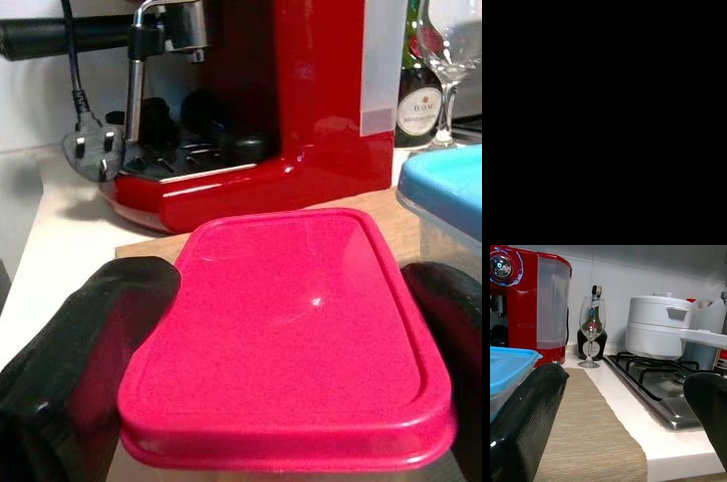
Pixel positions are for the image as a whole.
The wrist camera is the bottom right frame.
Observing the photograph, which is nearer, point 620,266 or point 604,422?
point 604,422

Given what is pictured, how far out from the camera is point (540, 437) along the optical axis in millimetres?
71

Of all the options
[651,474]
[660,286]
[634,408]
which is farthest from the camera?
[660,286]

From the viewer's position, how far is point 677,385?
0.451 m

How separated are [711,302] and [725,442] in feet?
2.291

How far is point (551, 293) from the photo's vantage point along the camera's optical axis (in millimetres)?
481

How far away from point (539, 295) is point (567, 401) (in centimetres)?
27.4

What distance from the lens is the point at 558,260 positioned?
46.7 cm

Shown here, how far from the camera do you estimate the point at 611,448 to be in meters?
0.227

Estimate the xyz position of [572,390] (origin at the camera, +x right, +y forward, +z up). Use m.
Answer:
(-0.071, 0.390, -0.052)

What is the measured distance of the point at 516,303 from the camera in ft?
1.515

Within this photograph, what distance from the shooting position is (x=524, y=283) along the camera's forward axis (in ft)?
1.488

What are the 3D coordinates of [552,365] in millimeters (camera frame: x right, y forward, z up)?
(-25, 92, -1)

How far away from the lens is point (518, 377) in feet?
0.686

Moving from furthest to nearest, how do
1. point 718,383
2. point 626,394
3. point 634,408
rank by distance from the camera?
point 626,394 > point 634,408 > point 718,383

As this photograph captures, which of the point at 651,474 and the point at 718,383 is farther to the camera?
the point at 651,474

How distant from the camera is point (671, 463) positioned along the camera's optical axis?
23.0 cm

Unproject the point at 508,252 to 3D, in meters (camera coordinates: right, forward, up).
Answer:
(-0.215, 0.428, 0.239)

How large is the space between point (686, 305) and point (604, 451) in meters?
0.459

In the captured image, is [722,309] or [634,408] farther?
[722,309]

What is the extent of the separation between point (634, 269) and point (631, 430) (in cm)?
64.9

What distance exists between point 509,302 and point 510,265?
3.06 inches

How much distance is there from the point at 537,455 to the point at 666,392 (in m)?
0.360
